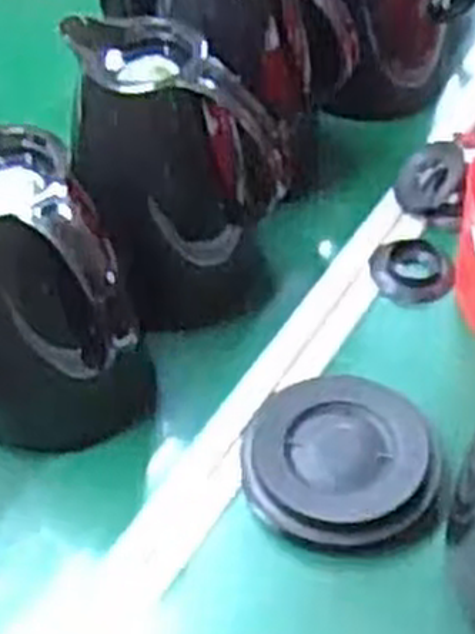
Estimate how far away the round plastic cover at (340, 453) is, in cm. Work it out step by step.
Edge pixels: (240, 463), (441, 463)
True size ≈ 12.6 cm
Size in pixels = 441 - 240 = 201 px
Focal length ≈ 1130 px
Distance = focal length · true size / size in pixels = 1130 · 12.6 / 201 = 70.8 cm
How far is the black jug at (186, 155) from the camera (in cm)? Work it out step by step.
Edge pixels: (158, 17), (188, 330)
True size ≈ 21.4 cm
Size in pixels = √((188 - 158)² + (330 - 17)²) = 314 px
Distance = focal length · true size / size in pixels = 1130 · 21.4 / 314 = 77.0 cm
